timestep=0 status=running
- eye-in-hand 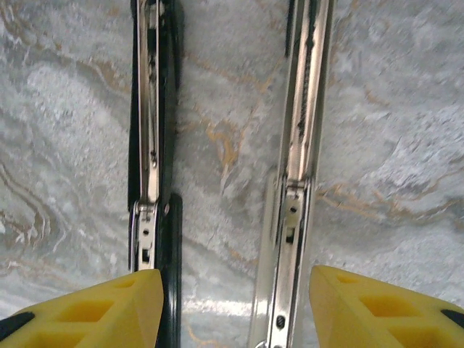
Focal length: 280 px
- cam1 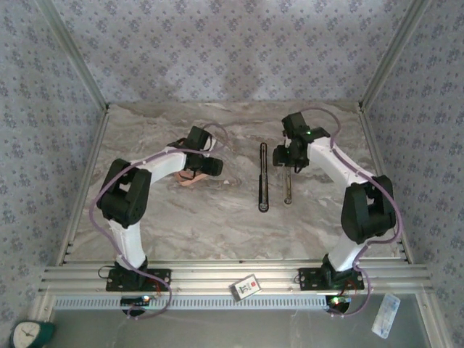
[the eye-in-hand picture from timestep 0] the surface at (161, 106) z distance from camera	172 millimeters
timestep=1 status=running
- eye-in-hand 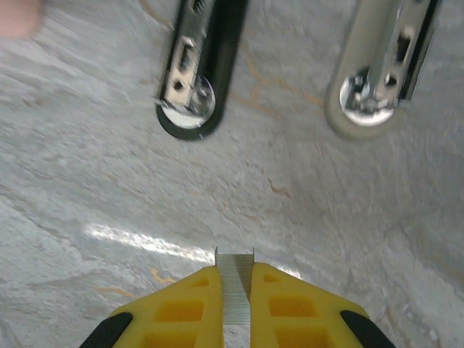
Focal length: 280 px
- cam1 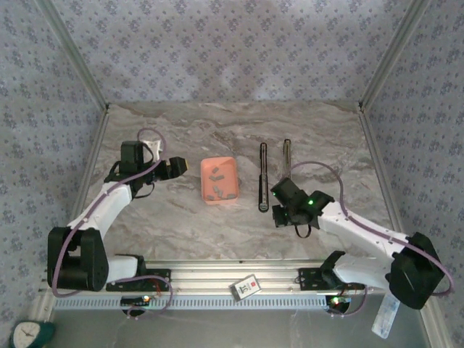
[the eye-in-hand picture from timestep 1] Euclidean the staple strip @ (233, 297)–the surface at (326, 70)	118 millimeters
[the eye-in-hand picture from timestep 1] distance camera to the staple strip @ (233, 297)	97 millimeters
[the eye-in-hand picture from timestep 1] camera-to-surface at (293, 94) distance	150 millimeters
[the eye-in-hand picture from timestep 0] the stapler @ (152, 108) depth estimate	172 millimeters
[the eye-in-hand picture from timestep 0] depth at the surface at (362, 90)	182 millimeters
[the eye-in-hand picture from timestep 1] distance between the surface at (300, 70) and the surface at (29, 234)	190 millimeters
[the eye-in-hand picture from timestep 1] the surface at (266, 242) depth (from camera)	159 millimeters
